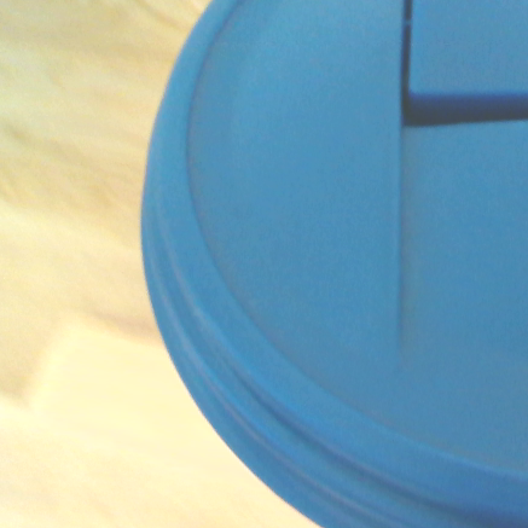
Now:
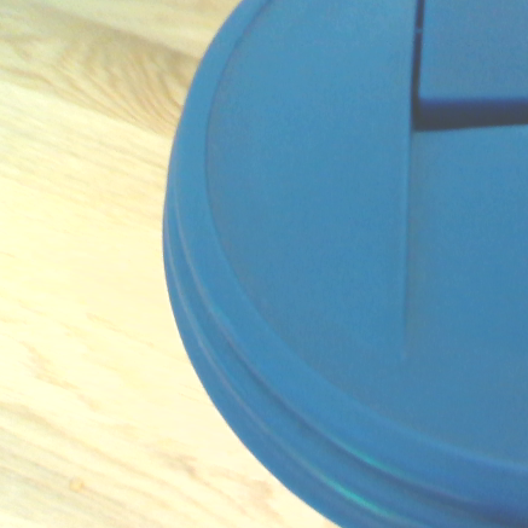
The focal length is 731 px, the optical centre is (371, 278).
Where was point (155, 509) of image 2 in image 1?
out of view
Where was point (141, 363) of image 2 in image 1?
out of view
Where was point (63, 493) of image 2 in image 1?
out of view
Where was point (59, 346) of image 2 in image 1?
out of view
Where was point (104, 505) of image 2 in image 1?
out of view
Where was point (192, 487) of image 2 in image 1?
out of view
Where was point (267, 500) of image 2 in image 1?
out of view
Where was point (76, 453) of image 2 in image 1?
out of view
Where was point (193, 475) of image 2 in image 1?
out of view
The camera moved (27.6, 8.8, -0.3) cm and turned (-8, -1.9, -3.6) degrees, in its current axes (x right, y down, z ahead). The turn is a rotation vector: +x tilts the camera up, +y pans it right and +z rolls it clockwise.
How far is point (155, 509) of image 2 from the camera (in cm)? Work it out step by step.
Same point in image 1: out of view, so can't triangulate
Estimated depth ≈ 34.7 cm
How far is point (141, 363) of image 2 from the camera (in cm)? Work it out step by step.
Same point in image 1: out of view, so can't triangulate
Estimated depth ≈ 36.5 cm
